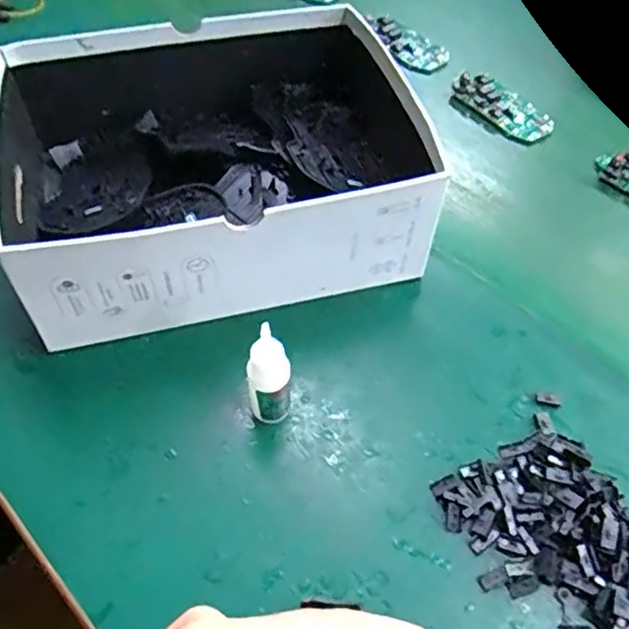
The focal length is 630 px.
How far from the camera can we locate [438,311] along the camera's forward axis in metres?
0.401

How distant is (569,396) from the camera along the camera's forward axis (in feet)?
1.182

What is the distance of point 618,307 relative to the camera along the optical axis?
0.414m

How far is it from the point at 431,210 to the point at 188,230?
0.139m

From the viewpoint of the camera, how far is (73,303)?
0.339 meters

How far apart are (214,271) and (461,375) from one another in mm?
157

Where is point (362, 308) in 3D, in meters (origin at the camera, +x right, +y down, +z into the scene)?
(0.031, -0.004, 0.400)

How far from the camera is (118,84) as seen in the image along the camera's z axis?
17.33 inches

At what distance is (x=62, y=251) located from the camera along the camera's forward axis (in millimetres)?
307

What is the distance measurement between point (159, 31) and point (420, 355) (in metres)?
0.278

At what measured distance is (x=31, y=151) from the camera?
46.2 cm

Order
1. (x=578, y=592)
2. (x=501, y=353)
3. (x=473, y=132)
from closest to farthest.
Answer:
(x=578, y=592) → (x=501, y=353) → (x=473, y=132)

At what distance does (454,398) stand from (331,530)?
0.107m

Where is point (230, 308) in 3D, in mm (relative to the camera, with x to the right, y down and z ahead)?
(-50, -4, 378)

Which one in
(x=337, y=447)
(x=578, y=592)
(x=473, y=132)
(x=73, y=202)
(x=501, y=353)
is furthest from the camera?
(x=473, y=132)

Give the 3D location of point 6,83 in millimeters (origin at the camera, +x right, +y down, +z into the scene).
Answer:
(-204, -153, 417)

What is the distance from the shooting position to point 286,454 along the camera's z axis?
33.6 cm

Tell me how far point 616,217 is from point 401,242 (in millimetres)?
203

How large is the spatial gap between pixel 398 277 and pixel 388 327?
3.5 cm

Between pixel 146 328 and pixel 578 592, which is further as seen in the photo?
pixel 146 328

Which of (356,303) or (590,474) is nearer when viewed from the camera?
(590,474)

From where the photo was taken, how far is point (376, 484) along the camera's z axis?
12.86 inches
